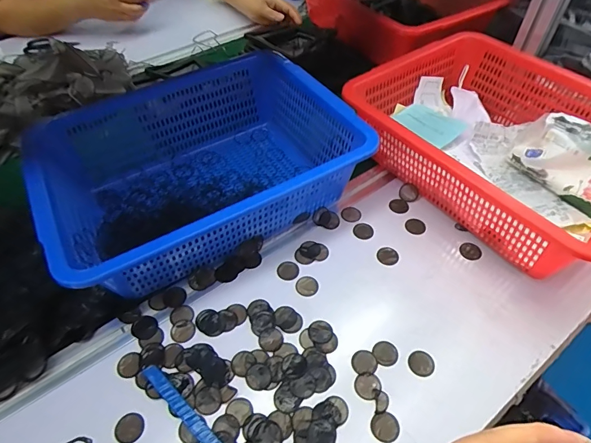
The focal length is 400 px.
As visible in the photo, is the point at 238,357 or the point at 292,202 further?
the point at 292,202

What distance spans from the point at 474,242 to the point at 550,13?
380 millimetres

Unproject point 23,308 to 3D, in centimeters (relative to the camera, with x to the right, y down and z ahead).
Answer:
(-30.7, 9.9, 45.3)

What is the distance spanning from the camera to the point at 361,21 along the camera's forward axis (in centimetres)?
77.6

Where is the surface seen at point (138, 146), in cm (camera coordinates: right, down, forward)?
(-23.9, -11.5, 61.0)

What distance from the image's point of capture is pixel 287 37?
839 mm

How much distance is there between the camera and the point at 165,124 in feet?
1.996

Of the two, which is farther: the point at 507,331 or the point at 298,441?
the point at 507,331

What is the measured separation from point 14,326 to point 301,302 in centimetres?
31.4

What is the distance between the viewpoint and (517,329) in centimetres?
45.7

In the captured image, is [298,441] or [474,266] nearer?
[298,441]

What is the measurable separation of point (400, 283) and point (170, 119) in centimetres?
41.2

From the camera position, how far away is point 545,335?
1.483 feet

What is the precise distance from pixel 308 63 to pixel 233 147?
0.697 feet

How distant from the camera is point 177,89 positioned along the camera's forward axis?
60.0 centimetres

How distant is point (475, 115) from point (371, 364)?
45.1 cm

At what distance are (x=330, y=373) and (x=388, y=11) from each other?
0.796 metres

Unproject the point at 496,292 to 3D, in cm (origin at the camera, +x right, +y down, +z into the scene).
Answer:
(24.6, 8.7, 49.1)

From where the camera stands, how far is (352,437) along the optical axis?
0.390 m

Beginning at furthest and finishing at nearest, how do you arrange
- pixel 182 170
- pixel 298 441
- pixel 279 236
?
pixel 182 170 → pixel 279 236 → pixel 298 441

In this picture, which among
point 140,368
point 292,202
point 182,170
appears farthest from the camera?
point 182,170

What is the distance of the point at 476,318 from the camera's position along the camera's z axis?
1.538 feet

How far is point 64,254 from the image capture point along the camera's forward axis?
0.399 m
